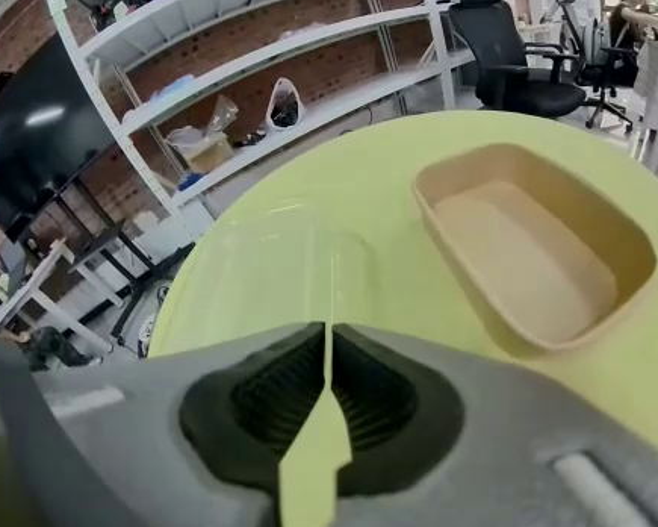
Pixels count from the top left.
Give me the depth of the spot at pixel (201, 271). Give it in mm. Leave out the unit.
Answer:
291
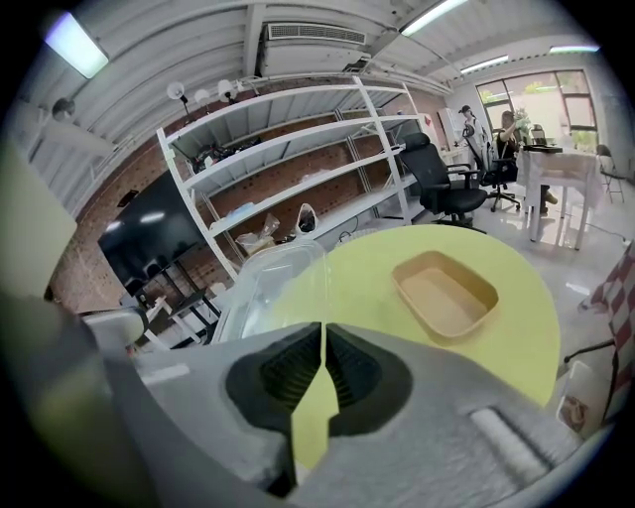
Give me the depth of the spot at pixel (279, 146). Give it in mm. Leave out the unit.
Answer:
1195
